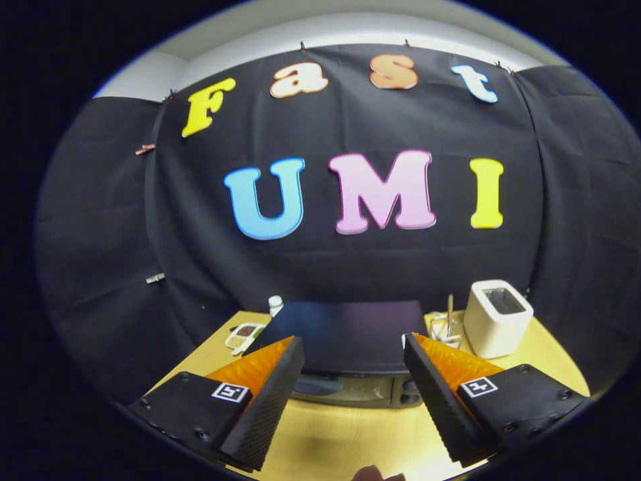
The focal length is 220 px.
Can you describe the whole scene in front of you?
I'm looking through a wide, fisheye view at a light wooden table with a dark, boxy appliance at its center and a few smaller items on either side, including a white container on the right. Behind it hangs a black cloth with big colorful letters that read 'Fast UMI'. My two gripper fingers, black with orange parts, reach in from the bottom of the view.
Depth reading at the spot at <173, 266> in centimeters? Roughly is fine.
about 81 cm
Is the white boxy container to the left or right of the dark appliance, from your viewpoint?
Right
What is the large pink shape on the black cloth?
The letter M
